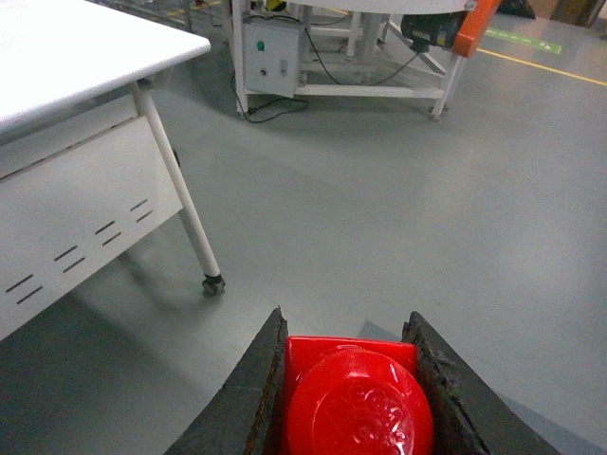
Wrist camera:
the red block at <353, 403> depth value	6.8 centimeters
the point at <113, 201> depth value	82.8 centimeters
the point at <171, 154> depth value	91.7 centimeters
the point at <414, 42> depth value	192.3 centimeters
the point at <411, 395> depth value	7.2 centimeters
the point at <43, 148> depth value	68.9 centimeters
